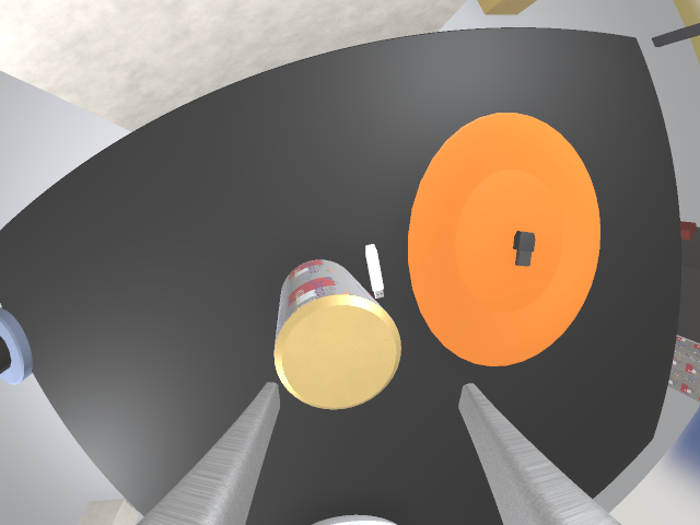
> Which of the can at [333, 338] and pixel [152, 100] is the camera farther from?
pixel [152, 100]
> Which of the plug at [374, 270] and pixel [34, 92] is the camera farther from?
pixel [34, 92]
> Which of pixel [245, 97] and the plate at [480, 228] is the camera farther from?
the plate at [480, 228]
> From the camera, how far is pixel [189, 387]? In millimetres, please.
263 mm
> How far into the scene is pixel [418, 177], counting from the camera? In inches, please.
10.7 in
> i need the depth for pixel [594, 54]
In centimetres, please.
28.8 cm
